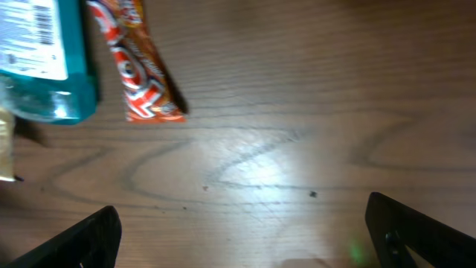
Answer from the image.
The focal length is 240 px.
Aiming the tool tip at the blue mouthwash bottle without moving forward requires 14 cm to the left and 3 cm up.
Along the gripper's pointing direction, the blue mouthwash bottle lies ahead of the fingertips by 11 cm.
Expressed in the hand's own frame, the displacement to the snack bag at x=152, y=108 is 7 cm to the left, 1 cm up and 11 cm forward.
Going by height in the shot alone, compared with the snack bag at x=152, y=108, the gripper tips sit lower.
